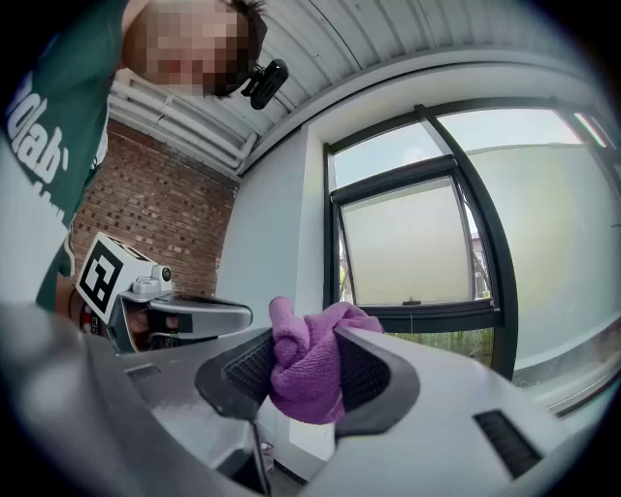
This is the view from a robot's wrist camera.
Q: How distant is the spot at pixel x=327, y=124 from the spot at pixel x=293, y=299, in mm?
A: approximately 1404 millimetres
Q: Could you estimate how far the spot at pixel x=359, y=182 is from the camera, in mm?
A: approximately 896 millimetres
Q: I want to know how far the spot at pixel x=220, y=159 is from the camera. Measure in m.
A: approximately 1.251 metres
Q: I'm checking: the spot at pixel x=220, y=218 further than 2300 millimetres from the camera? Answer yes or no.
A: no
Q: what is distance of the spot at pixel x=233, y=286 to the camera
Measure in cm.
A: approximately 104.1 centimetres
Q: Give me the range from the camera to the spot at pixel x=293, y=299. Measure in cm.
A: approximately 64.6 centimetres
